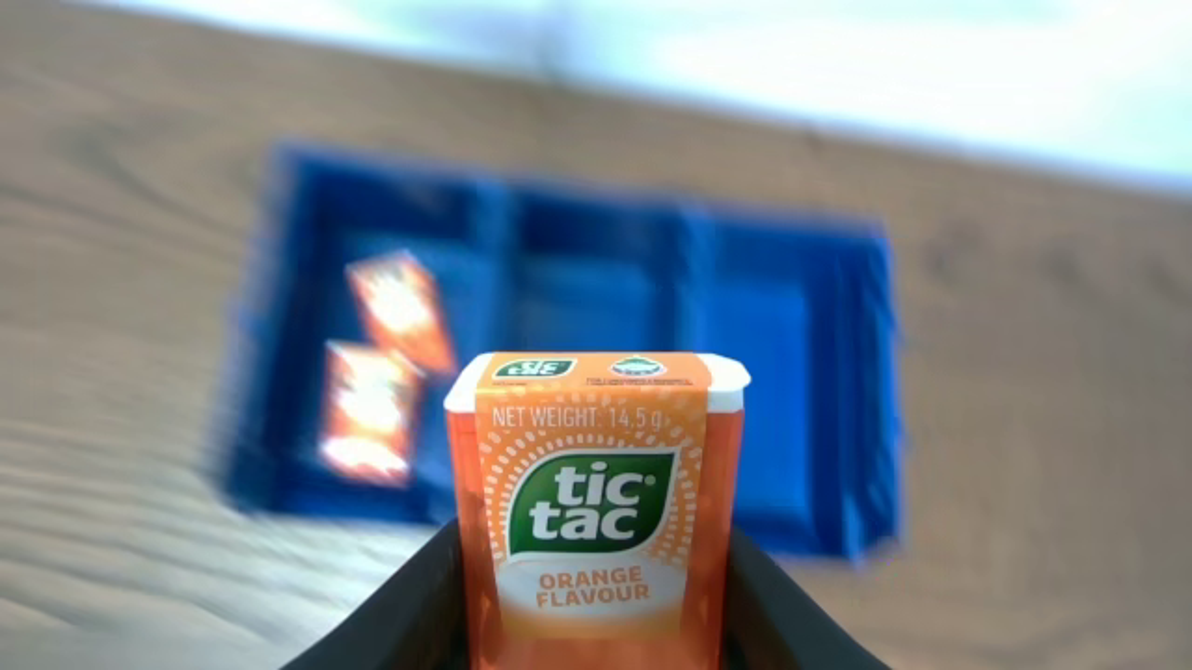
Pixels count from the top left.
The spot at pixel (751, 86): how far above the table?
~1.0 in
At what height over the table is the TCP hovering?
~9.2 in
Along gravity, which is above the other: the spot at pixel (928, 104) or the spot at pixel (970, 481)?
the spot at pixel (928, 104)
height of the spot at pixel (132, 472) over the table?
~0.0 in
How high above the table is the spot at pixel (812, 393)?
~0.8 in
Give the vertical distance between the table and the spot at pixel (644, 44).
~1.6 in
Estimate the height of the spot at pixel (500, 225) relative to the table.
~1.4 in
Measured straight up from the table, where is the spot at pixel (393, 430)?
~1.1 in
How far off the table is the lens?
~13.2 in
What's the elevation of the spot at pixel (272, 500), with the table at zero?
~0.9 in
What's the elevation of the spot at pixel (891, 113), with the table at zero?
~1.0 in
